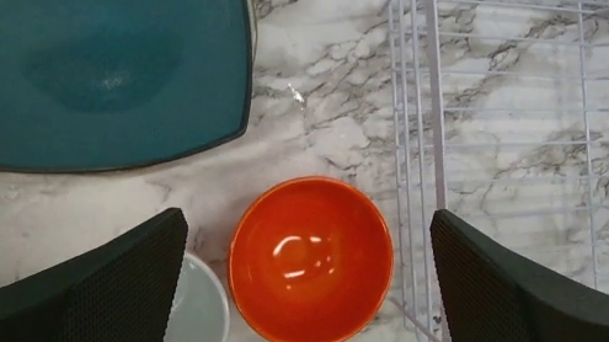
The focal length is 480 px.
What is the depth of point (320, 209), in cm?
33.9
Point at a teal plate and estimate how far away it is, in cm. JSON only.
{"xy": [91, 16], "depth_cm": 29.9}
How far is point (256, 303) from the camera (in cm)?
31.2
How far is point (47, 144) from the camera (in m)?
0.282
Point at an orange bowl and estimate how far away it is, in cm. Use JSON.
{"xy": [313, 245], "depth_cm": 34.4}
